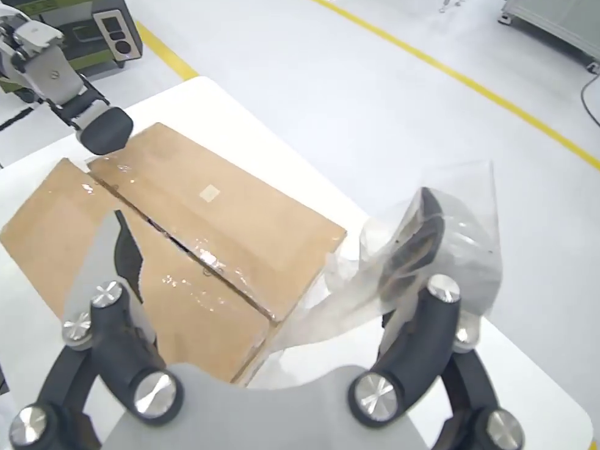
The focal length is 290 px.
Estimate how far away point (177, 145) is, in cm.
39.6
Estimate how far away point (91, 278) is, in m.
0.09
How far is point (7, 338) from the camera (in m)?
0.39
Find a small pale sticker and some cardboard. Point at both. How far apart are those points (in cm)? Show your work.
Small pale sticker: at (210, 192), depth ≈ 35.2 cm
Cardboard: at (267, 243), depth ≈ 31.5 cm
Offset across the image ≈ 8.9 cm
Depth offset = 35.2 - 31.5 = 3.7 cm
Straight-line distance = sqrt(offset across the image^2 + depth offset^2) = sqrt(8.9^2 + 3.7^2) = 9.6 cm
